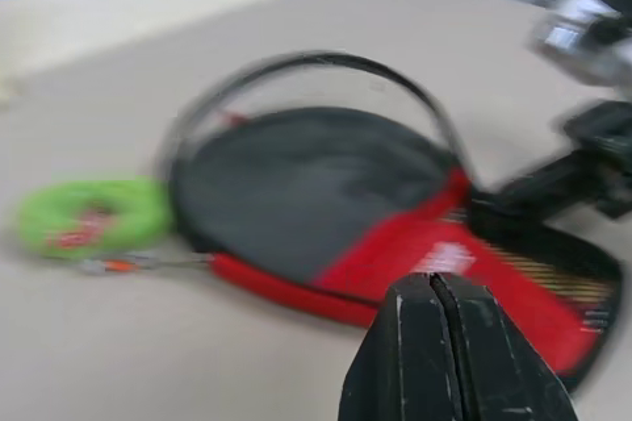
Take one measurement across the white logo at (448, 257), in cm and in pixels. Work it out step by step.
Actual size: about 2.5 cm
Opposite edges: (425, 257), (475, 259)
Size in pixels = sqrt((475 - 425)^2 + (259 - 257)^2) = 50 px
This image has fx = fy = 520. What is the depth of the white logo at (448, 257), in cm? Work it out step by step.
Depth = focal length * actual size / size in pixels = 520 * 2.5 / 50 = 26.0 cm
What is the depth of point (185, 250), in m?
0.270
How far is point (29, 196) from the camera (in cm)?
26.7
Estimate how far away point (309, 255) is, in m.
0.263
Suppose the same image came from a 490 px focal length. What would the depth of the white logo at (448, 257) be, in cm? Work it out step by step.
Depth = focal length * actual size / size in pixels = 490 * 2.5 / 50 = 24.5 cm
